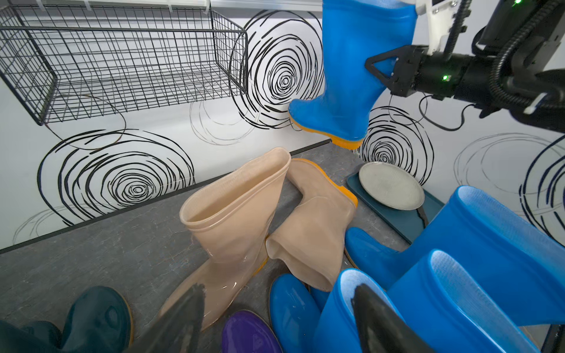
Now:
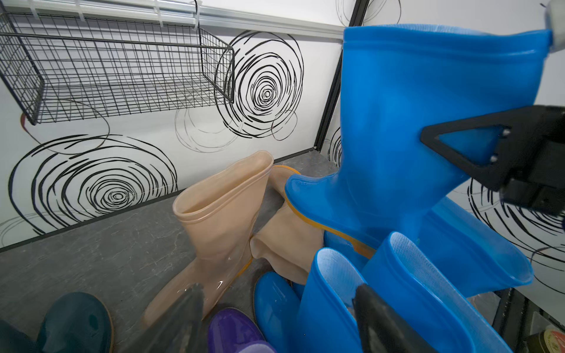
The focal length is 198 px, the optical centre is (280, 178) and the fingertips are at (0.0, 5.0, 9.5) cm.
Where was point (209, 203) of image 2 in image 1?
[219, 210]
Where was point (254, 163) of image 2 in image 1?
[269, 162]
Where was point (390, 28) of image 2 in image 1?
out of view
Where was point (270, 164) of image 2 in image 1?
[287, 162]
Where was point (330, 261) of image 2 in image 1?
[354, 282]
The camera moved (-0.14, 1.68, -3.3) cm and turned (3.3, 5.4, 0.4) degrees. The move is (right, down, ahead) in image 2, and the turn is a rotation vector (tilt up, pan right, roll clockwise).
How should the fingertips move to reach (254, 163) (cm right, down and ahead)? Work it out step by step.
Match in image 1: (269, 162)
Lens distortion: small
Corrected for the turn = (269, 162) rotated by (-3.3, -5.4, -0.4) degrees = (250, 173)
Parallax in y = 173 - 163 = 10 px
Pixels from centre = 173 - 178 = -5 px
Depth = (focal length × move down - pixels from centre × move ahead) / parallax = (198 × 1.68 - (-5) × (-3.3)) / 10 = (332.64 - 16.5) / 10 = 316.14 / 10 = 31.6 cm
Right of the camera ≈ -4.2 cm
Down from the camera ≈ -2.2 cm
From the fingertips = (right, down, depth) - fingertips = (-4.2, -2.2, 31.6) - (0.0, 5.0, 9.5) = (-4.2, -7.2, 22.1) cm
Between the fingers? no
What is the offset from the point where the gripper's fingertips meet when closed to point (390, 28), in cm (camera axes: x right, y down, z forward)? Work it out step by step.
Match in image 1: out of view, so can't triangulate
Depth ≈ 19.3 cm
Right of the camera ≈ 10.8 cm
Down from the camera ≈ -13.8 cm
From the fingertips = (right, down, depth) - fingertips = (10.8, -13.8, 19.3) - (0.0, 5.0, 9.5) = (10.8, -18.8, 9.8) cm
Between the fingers? no
